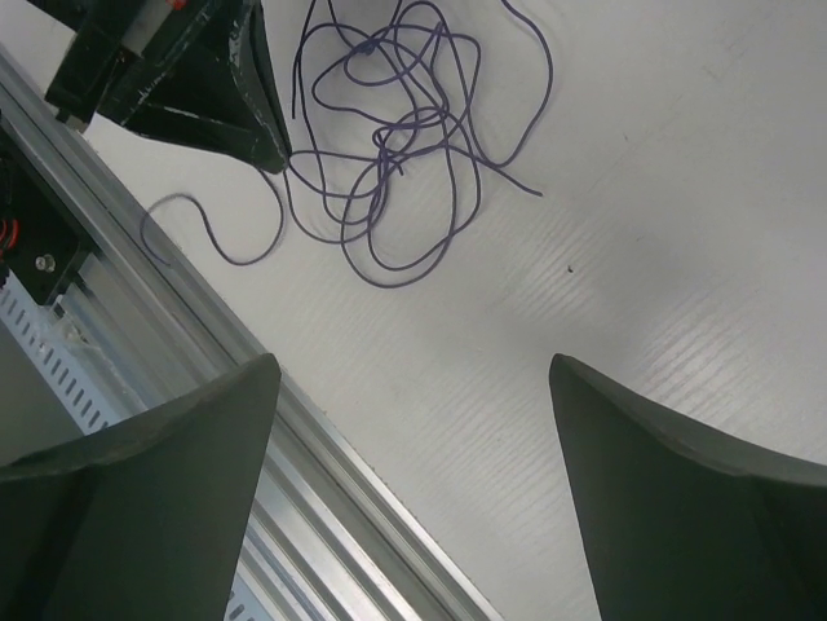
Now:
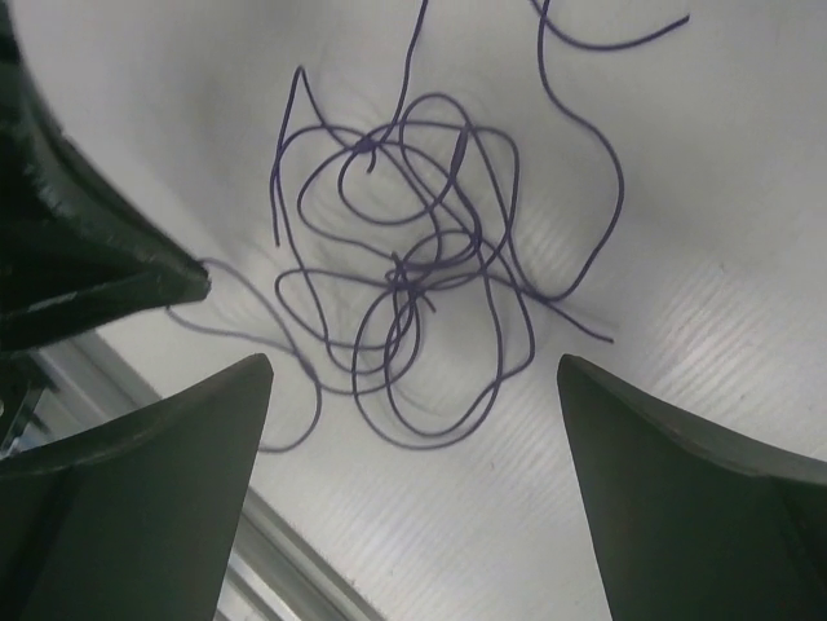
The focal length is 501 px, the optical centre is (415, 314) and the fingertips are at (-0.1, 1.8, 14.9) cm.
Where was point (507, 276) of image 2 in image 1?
[465, 147]
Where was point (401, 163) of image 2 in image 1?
[393, 59]
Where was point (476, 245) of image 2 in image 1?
[442, 118]
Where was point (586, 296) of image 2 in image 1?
[523, 163]
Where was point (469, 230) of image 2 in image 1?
[438, 107]
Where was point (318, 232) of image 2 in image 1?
[326, 107]
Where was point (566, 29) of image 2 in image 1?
out of view
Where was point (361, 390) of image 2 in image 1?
[347, 238]
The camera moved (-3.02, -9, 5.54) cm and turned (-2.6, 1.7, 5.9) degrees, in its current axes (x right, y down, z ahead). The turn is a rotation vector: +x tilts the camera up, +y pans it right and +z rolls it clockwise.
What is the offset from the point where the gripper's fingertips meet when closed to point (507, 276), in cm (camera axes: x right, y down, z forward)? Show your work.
In image 1: (465, 147)
Lens distortion: small
With the camera's turn undone = (465, 147) rotated by (2.6, -1.7, -5.9) degrees = (432, 118)
Disparity in y = 118 - 276 = -158 px
Pixels from centre = 118 - 314 = -196 px
Depth = (focal length · move down - pixels from centre · move ahead) / disparity = (501 · (-9) - (-196) · 5.54) / (-158) = (-4509 - (-1085.84)) / (-158) = -3423.16 / (-158) = 21.7 cm
Right of the camera = (x - centre x) · depth / focal length = (507 - 415) · 21.7 / 501 = 4.0 cm
Down from the camera = (y - centre y) · depth / focal length = (276 - 314) · 21.7 / 501 = -1.6 cm
Offset = (right, down, depth) - fingertips = (4.0, -1.6, 21.7) - (-0.1, 1.8, 14.9) = (4.1, -3.4, 6.8) cm
Would the fingertips close on that exact spot? no
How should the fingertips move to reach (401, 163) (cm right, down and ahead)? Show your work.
In image 1: (393, 59)
Lens distortion: small
With the camera's turn undone = (393, 59) rotated by (2.6, -1.7, -5.9) degrees = (349, 34)
Disparity in y = 34 - 163 = -129 px
Pixels from centre = 34 - 314 = -280 px
Depth = (focal length · move down - pixels from centre · move ahead) / disparity = (501 · (-9) - (-280) · 5.54) / (-129) = (-4509 - (-1551.2)) / (-129) = -2957.8 / (-129) = 22.9 cm
Right of the camera = (x - centre x) · depth / focal length = (401 - 415) · 22.9 / 501 = -0.6 cm
Down from the camera = (y - centre y) · depth / focal length = (163 - 314) · 22.9 / 501 = -6.9 cm
Offset = (right, down, depth) - fingertips = (-0.6, -6.9, 22.9) - (-0.1, 1.8, 14.9) = (-0.5, -8.7, 8.0) cm
Would the fingertips close on that exact spot? no
